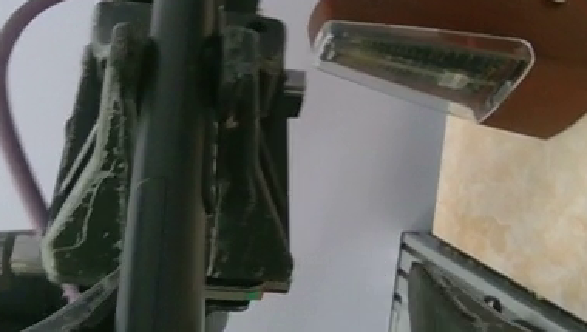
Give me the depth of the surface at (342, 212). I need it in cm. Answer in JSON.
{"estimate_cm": 71.4}
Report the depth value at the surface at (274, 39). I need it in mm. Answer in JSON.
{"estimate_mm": 228}
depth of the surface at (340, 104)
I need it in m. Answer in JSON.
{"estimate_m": 0.690}
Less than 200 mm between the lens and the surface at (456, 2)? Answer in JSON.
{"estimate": false}
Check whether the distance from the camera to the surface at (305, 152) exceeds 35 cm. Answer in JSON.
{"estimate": true}
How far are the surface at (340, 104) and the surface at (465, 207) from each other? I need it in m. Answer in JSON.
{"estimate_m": 0.165}
